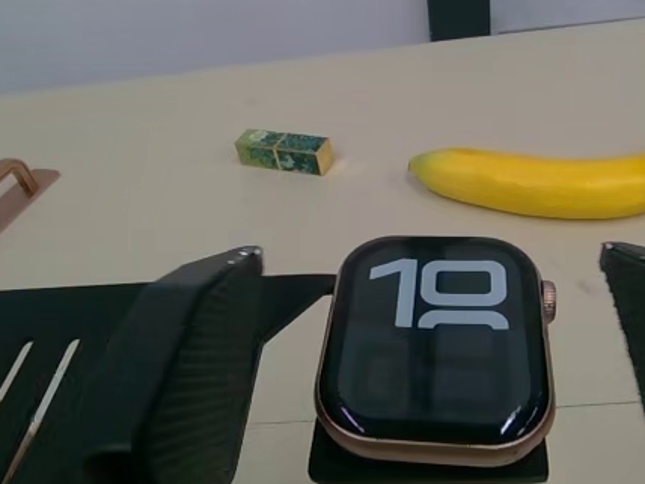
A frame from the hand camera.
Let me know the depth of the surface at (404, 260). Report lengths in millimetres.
115 mm
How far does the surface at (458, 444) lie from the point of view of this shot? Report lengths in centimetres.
8.8 cm
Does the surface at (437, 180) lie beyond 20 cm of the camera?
yes
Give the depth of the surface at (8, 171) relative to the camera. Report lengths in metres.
0.474 m
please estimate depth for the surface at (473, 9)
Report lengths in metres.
0.670 m
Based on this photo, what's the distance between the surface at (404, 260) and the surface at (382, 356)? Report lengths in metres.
0.022 m
